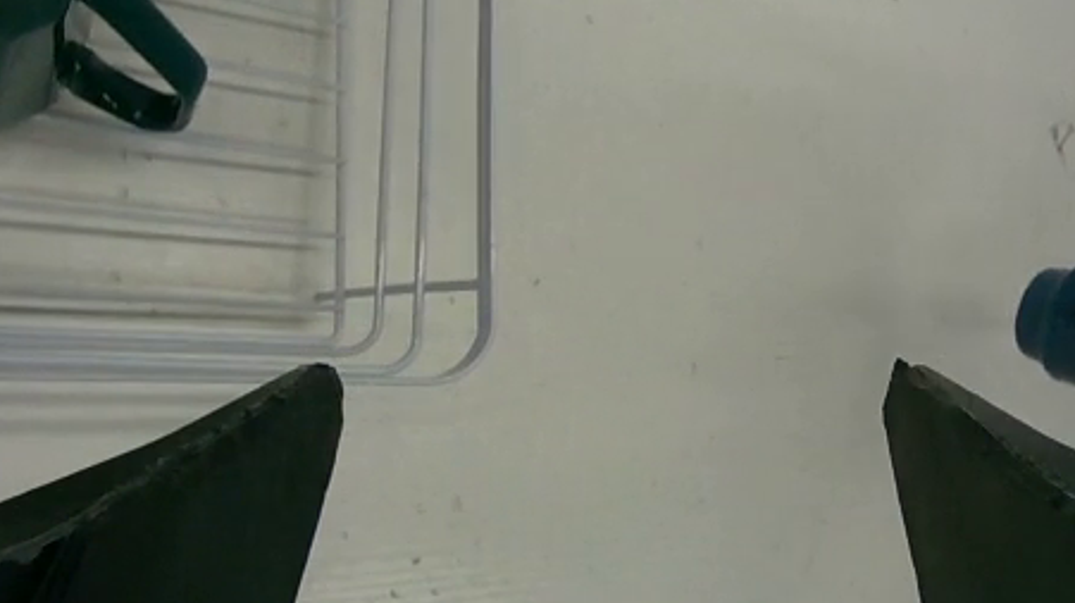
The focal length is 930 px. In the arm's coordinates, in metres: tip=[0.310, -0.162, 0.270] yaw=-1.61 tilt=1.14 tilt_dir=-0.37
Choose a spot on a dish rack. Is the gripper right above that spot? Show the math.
Dish rack: pixel (256, 241)
Where the gripper would land: (233, 452)
Error right in the image: about 0.001 m
Error up in the image: about 0.082 m
Image right, in the arm's axes = (cos(yaw), sin(yaw)) = (cos(-1.61), sin(-1.61)) = (-0.039, -0.999)
Image up, in the arm's axes = (-sin(yaw), cos(yaw)) = (0.999, -0.039)
Move = error right * image right + error up * image up = 0.001 * (-0.039, -0.999) + 0.082 * (0.999, -0.039) = (0.082, -0.004) m
Goal = tip + move = (0.310, -0.162) + (0.082, -0.004) = (0.392, -0.166) m
Distance to move = sqrt(0.082^2 + (-0.004)^2) = 0.082 m
Lined up (within 0.02 m)? 0.082 >= 0.02, so no
